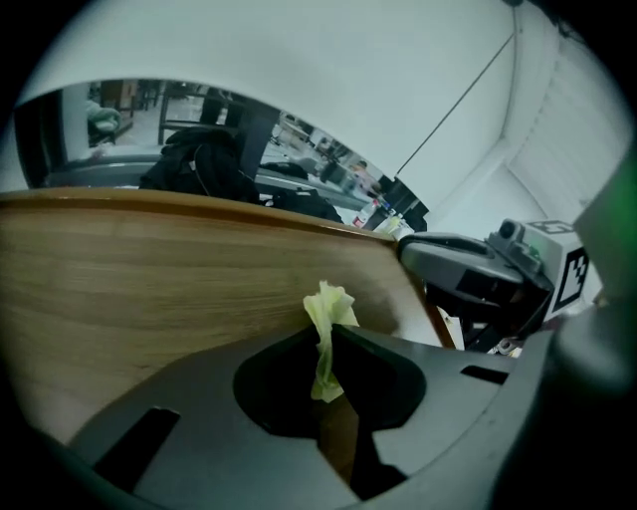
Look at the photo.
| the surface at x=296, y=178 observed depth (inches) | 33 |
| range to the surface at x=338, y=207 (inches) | 40 |
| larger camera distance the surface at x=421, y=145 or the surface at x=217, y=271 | surface at x=421, y=145 |
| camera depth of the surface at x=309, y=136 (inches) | 142 |
